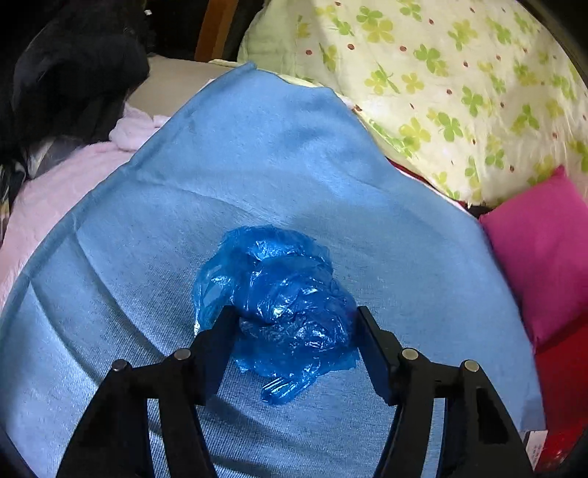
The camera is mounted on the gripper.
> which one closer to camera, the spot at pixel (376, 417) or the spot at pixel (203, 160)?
the spot at pixel (376, 417)
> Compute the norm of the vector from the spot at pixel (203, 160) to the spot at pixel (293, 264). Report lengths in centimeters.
about 18.9 centimetres
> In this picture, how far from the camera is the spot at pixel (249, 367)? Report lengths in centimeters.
about 10.2 centimetres
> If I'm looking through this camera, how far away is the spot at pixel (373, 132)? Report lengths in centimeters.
about 40.2 centimetres
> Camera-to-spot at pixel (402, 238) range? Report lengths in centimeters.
about 25.0 centimetres
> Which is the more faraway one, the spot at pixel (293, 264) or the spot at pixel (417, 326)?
the spot at pixel (417, 326)
